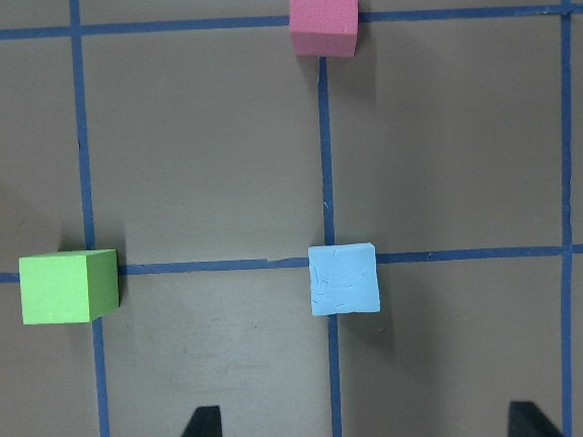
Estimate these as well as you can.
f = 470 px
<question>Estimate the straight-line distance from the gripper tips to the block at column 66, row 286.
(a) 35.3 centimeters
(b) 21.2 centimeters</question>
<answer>(a) 35.3 centimeters</answer>
